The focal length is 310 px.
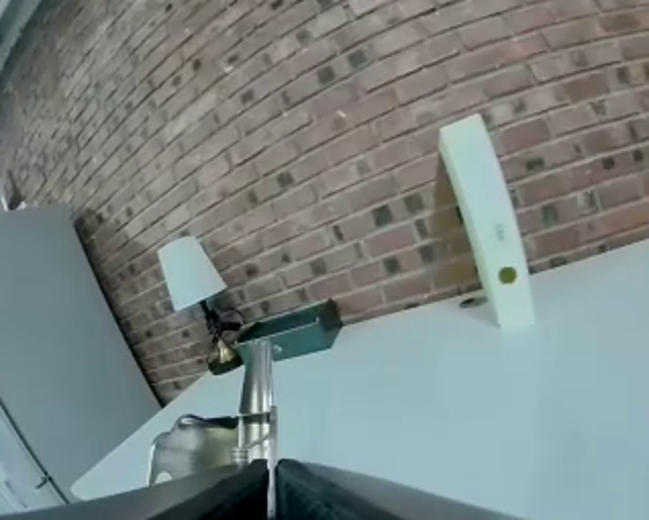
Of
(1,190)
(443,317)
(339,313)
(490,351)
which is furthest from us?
(1,190)

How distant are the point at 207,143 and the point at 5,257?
723 mm

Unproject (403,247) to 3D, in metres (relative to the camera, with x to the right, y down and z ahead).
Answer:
(0.183, -0.030, 0.725)

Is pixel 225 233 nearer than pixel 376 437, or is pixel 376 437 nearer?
pixel 376 437

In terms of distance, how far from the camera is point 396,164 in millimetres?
694

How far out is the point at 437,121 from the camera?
654 millimetres

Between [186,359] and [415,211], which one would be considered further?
[186,359]

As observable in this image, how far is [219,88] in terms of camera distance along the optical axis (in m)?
0.758

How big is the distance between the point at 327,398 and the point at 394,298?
1.140 ft

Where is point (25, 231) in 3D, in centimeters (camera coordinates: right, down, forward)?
(-96.6, -13.2, 73.7)

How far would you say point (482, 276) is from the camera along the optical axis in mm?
580

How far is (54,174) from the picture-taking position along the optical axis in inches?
39.12

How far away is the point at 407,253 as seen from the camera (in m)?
0.726

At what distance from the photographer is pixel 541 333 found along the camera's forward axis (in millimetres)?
424

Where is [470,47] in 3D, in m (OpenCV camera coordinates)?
(0.325, -0.463, 0.602)

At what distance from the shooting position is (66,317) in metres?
0.780

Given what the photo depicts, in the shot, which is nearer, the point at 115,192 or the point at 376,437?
the point at 376,437

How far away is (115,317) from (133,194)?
51.9cm

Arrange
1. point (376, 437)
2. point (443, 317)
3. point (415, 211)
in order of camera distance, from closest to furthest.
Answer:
point (376, 437), point (443, 317), point (415, 211)

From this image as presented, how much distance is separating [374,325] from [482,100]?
0.554 meters

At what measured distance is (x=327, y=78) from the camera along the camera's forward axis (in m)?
0.692

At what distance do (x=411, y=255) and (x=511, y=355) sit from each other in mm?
354

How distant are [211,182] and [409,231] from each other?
53.8 centimetres
